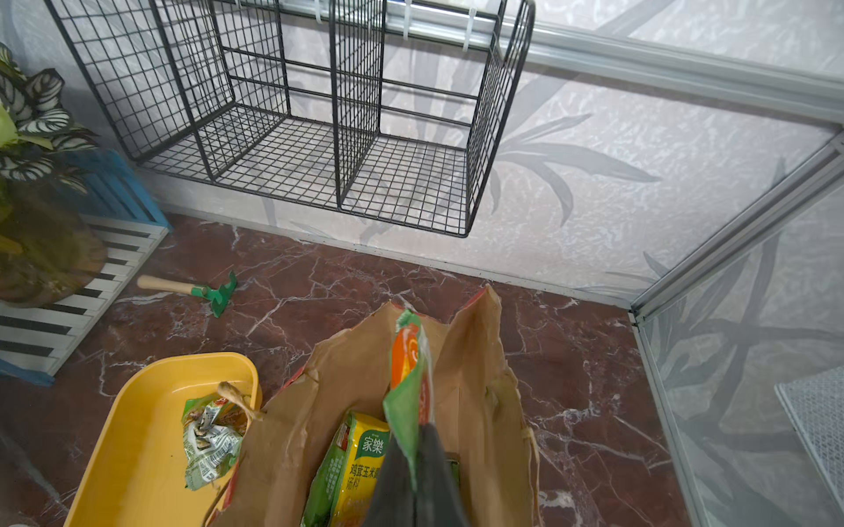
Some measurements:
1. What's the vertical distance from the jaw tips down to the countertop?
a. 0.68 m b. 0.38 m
b
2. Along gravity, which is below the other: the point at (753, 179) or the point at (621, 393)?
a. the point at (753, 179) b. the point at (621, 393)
b
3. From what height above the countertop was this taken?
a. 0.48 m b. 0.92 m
a
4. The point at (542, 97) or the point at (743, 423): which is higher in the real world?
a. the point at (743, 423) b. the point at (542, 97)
b
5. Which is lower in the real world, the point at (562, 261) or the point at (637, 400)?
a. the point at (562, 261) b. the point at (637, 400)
b
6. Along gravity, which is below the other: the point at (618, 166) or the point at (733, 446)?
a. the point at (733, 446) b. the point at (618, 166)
a
